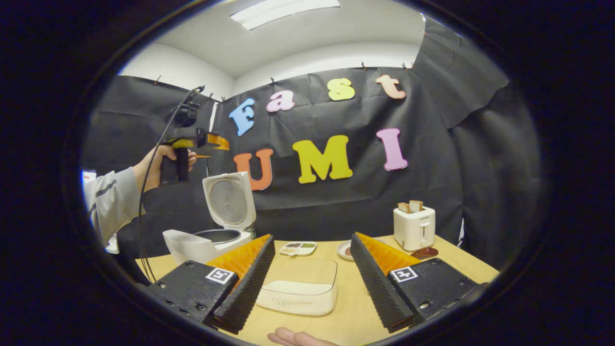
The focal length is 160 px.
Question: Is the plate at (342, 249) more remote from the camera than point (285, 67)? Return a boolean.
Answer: false

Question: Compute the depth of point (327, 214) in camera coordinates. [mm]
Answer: ~951 mm

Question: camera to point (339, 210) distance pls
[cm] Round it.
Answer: ~94 cm

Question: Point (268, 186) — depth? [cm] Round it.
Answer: ~104 cm

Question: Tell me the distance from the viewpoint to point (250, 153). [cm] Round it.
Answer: ~107 cm

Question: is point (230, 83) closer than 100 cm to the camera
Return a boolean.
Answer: false

